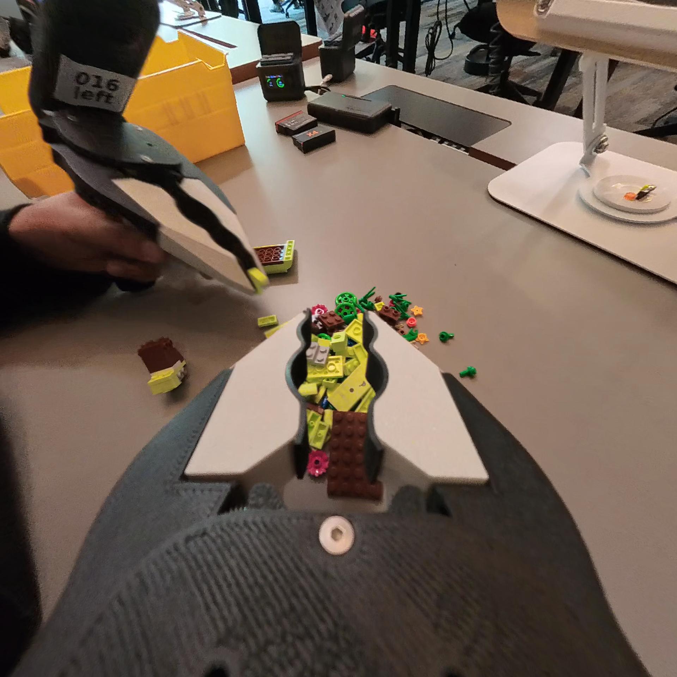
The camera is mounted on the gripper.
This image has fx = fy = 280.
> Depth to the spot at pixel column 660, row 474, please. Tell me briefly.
Maybe 162 mm.
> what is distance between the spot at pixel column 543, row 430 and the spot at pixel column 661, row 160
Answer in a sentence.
The distance is about 383 mm.
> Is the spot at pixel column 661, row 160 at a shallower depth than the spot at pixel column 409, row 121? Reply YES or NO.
YES
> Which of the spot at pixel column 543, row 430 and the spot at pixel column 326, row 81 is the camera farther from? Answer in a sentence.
The spot at pixel column 326, row 81 is farther.
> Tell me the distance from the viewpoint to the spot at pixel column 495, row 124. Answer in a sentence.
It's roughly 407 mm from the lens.
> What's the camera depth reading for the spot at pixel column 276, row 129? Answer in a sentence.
The depth is 446 mm.
